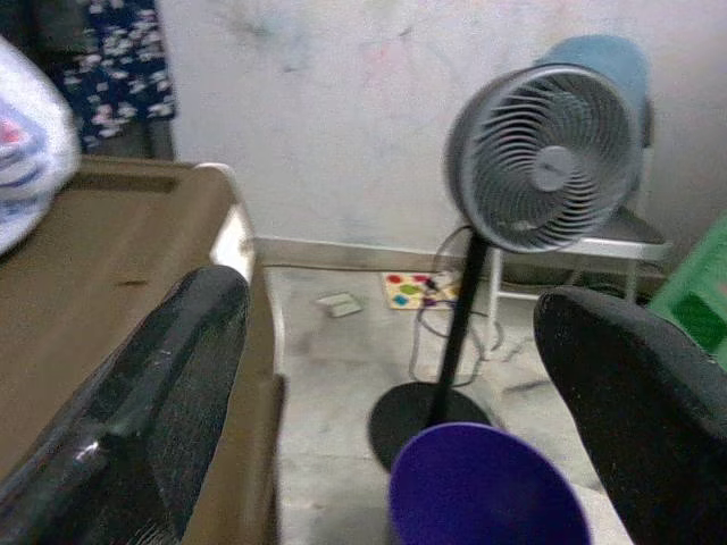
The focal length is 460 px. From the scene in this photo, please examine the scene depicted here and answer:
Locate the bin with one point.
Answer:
(489, 487)

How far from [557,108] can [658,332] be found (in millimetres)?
606

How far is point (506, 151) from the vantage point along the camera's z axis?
609mm

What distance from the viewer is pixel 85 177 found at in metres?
0.379

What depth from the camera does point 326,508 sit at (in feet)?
2.868

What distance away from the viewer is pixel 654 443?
2.59 inches

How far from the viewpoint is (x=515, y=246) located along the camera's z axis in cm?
65.9

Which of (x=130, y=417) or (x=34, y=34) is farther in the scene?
(x=34, y=34)

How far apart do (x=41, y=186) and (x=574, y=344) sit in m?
0.325

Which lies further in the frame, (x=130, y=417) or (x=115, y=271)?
(x=115, y=271)

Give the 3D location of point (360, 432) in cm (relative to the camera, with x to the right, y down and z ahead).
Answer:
(-1.6, 35.0, 101.6)

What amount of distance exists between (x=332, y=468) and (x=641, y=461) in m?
0.954

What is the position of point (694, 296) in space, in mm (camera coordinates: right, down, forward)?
(729, 52, 1023)

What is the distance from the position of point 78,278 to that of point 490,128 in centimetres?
49.3

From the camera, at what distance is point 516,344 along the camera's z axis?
131.4cm

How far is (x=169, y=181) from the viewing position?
0.387 metres

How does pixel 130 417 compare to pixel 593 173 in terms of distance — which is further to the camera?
pixel 593 173

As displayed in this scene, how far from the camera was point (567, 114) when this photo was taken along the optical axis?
23.73 inches
